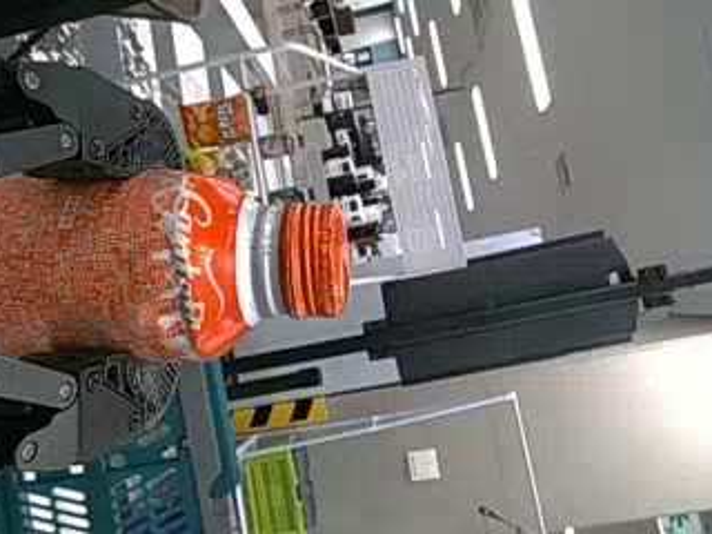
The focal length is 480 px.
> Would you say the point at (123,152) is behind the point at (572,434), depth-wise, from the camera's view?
nope
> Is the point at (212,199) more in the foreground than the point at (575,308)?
yep
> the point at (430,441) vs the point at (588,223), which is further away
the point at (588,223)
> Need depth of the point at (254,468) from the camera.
roughly 1.84 metres
